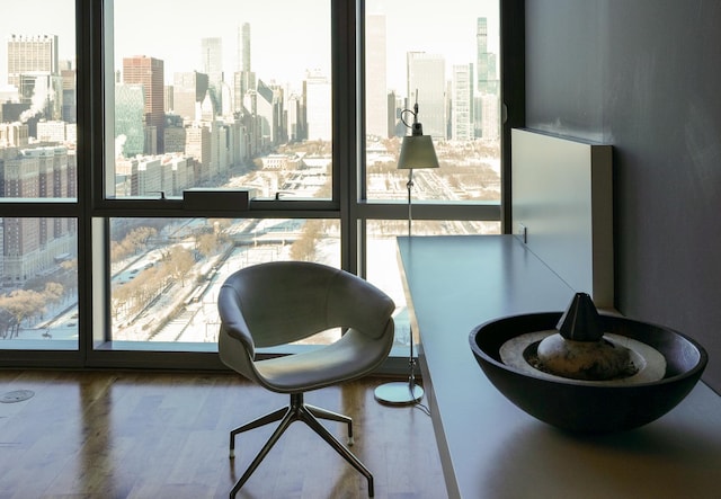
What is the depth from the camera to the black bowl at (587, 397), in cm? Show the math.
Opposite edges: (468, 343), (708, 358)
Physical size parallel to the image plane ≈ 38.3 cm
Size in the image = sqrt((708 - 468)^2 + (358 - 343)^2) = 240 px
Focal length ≈ 820 px
Distance = focal length * physical size / size in the image = 820 * 38.3 / 240 = 130.9 cm
